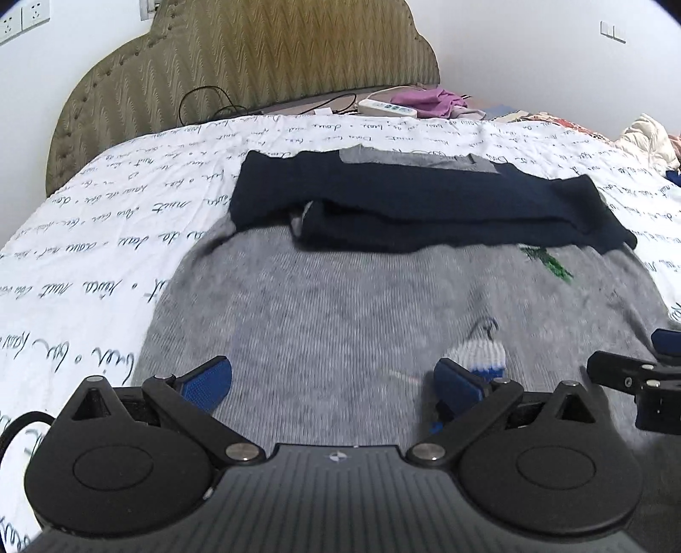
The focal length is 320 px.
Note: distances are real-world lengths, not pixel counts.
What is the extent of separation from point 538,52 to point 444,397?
2112mm

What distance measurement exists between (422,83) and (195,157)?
168.1 cm

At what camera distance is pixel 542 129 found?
0.569 m

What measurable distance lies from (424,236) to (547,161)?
0.369m

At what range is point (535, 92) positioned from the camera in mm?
1348

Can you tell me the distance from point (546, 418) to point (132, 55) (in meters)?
0.979

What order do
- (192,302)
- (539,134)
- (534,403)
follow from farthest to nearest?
(539,134) → (192,302) → (534,403)

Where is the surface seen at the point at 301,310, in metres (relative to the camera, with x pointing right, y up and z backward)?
(-0.020, -0.014, -0.180)

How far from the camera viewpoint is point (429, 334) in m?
0.167

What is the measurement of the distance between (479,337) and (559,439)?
0.110 meters

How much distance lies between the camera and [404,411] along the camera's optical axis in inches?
5.21

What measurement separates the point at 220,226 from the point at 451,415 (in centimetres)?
21.1

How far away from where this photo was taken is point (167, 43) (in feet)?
1.895

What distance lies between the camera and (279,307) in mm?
181

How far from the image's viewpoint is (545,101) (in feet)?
4.387

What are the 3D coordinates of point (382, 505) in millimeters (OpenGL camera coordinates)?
(8, -38, -45)

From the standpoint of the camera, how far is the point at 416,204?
25.9cm

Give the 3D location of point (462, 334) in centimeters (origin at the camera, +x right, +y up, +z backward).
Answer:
(7.0, -2.8, -16.5)

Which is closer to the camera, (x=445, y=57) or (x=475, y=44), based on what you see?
(x=475, y=44)

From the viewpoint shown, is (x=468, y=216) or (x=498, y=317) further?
(x=468, y=216)

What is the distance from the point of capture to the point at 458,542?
0.035m

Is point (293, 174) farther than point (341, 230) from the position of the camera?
Yes

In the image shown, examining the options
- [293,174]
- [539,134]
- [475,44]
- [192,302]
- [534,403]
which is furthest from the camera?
[475,44]
